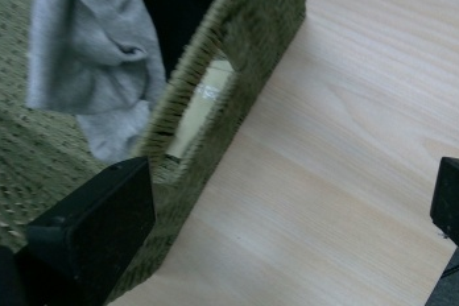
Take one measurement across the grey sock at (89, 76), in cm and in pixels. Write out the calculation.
Actual size ≈ 8.7 cm
Opposite edges: (28, 76), (165, 76)
Size in the image = 165 − 28 = 137 px
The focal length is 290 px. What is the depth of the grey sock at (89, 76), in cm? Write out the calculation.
Distance = focal length × actual size / size in the image = 290 × 8.7 / 137 = 18.4 cm
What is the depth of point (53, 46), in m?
0.157
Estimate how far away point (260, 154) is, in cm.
23.8
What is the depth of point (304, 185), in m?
0.231
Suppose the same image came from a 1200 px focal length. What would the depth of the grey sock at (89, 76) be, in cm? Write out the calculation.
Distance = focal length × actual size / size in the image = 1200 × 8.7 / 137 = 76.2 cm
